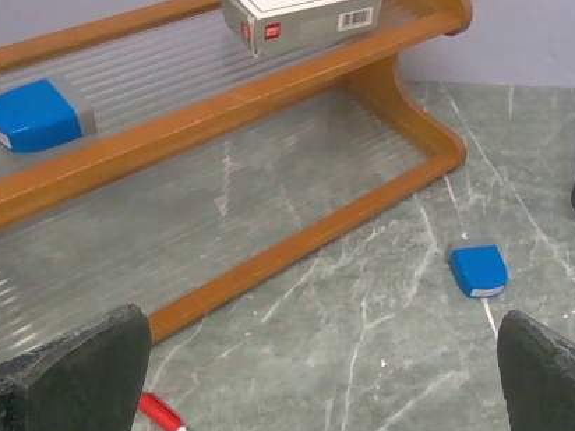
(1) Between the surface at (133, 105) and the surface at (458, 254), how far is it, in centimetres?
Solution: Roughly 29.3 centimetres.
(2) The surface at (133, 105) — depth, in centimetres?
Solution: Roughly 41.9 centimetres.
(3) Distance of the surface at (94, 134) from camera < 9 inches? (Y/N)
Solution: N.
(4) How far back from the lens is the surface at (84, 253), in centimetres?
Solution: Roughly 52.4 centimetres.
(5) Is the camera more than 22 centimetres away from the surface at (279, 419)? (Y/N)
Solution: Y.
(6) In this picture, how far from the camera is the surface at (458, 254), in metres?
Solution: Roughly 0.520 metres.
